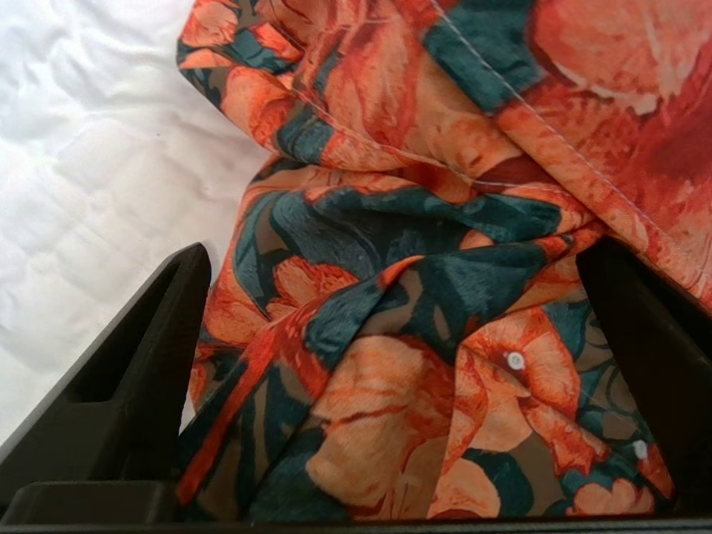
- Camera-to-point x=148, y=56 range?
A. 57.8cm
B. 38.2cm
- B
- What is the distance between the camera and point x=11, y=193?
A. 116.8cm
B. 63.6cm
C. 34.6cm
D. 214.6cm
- C
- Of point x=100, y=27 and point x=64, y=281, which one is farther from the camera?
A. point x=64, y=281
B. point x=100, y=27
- B
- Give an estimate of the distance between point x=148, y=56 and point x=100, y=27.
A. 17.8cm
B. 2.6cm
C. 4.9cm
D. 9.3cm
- C
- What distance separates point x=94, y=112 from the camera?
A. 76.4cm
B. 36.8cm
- B
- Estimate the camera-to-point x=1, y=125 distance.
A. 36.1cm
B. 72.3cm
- A
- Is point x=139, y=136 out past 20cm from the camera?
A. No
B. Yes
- B
